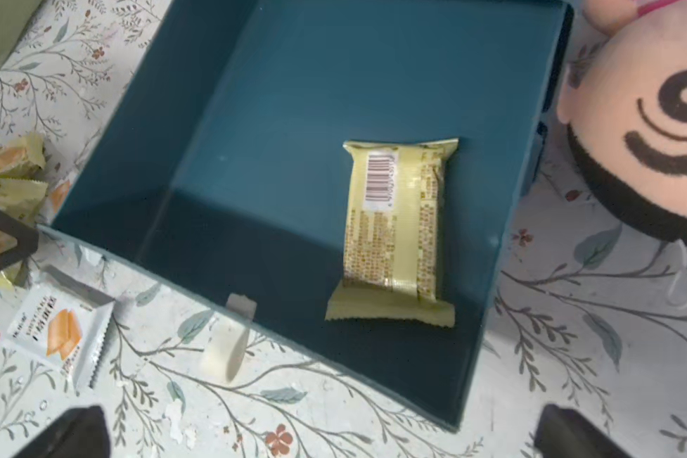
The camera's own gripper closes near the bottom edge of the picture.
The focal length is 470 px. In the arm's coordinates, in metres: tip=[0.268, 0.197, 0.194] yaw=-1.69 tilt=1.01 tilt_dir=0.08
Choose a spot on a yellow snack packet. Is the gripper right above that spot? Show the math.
Yellow snack packet: at (389, 288)
Where the gripper would land: (427, 453)
Gap right in the image: about -0.001 m
Gap up in the image: about 0.058 m
Image right, in the arm's axes = (cos(yaw), sin(yaw)) = (cos(-1.69), sin(-1.69)) = (-0.119, -0.993)
Image up, in the arm's axes = (-sin(yaw), cos(yaw)) = (0.993, -0.119)
Move = gap right * image right + gap up * image up = -0.001 * (-0.119, -0.993) + 0.058 * (0.993, -0.119) = (0.058, -0.006) m
Goal = tip + move = (0.268, 0.197) + (0.058, -0.006) = (0.326, 0.191) m
Distance to move = sqrt(0.058^2 + (-0.006)^2) = 0.058 m
Lined up (within 0.02 m)? 0.058 >= 0.02, so no
